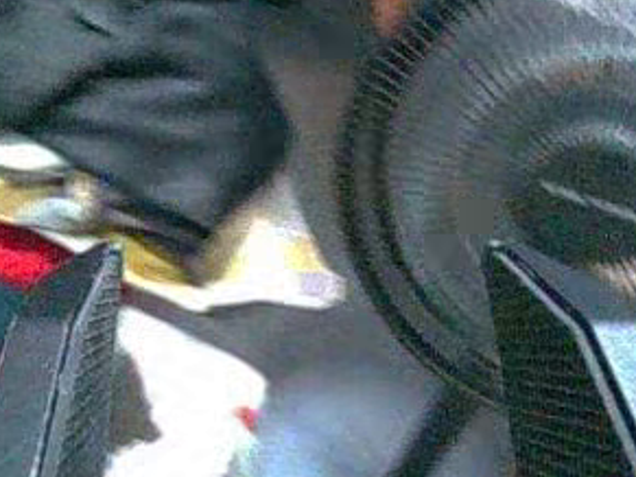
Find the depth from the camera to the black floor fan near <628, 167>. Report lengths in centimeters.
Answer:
Approximately 55 cm.
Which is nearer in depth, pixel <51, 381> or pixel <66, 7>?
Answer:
Pixel <51, 381>.
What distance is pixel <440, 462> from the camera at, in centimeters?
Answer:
Approximately 84 cm.
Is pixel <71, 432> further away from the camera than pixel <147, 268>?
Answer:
Nope.
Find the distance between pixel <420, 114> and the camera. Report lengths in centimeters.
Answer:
Approximately 57 cm.
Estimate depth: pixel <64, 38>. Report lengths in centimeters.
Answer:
Approximately 32 cm.
